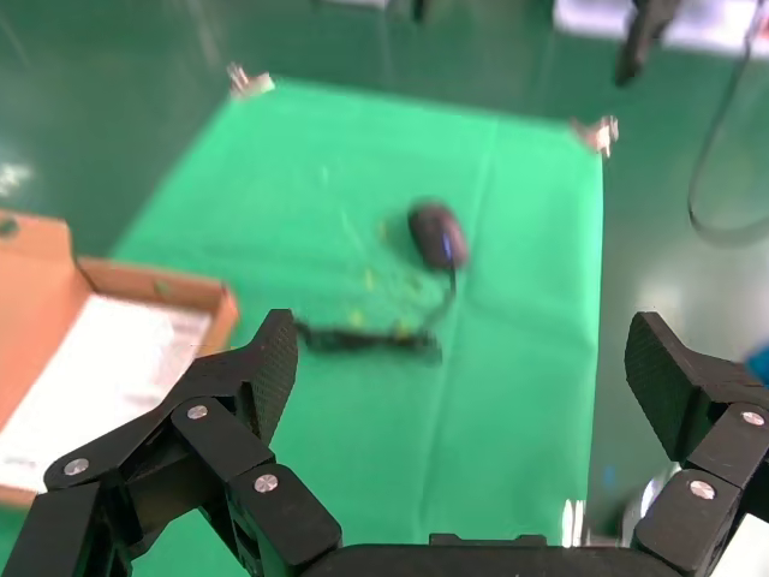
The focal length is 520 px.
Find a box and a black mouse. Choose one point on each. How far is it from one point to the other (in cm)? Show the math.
Box: at (10, 287), depth ≈ 54.1 cm
Black mouse: at (434, 227), depth ≈ 58.6 cm
Difference across the image ≈ 44.8 cm
Depth difference = 58.6 − 54.1 = 4.5 cm
Total distance = √(difference across the image² + depth difference²) = √(44.8² + 4.5²) = 45.0 cm
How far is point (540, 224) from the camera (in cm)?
62.3
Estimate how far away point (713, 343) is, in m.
0.54
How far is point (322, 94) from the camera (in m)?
0.74
